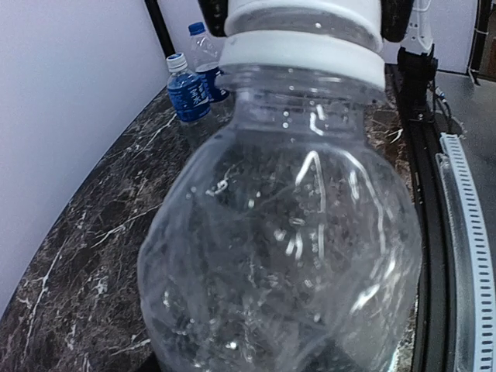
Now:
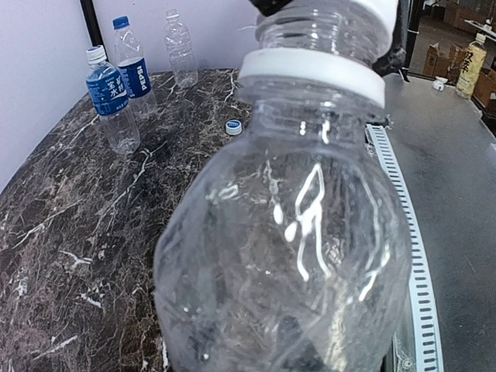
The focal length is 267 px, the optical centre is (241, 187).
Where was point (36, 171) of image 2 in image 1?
[113, 172]
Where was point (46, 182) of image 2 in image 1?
[125, 183]
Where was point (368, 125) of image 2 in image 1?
[442, 133]
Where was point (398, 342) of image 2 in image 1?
[460, 355]
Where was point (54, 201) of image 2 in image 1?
[134, 202]
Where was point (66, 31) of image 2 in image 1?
[134, 34]
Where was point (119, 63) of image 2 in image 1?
[196, 69]
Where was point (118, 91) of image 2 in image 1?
[200, 99]
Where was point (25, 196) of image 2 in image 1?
[102, 196]
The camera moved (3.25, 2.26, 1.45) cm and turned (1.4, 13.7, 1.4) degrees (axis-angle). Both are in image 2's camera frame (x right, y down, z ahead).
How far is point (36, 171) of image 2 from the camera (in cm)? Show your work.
Match in image 1: (113, 172)
Lens distortion: too large to triangulate
Depth ≈ 47.6 cm
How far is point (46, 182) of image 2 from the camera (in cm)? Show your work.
Match in image 1: (125, 183)
Lens distortion: too large to triangulate
Depth ≈ 44.7 cm
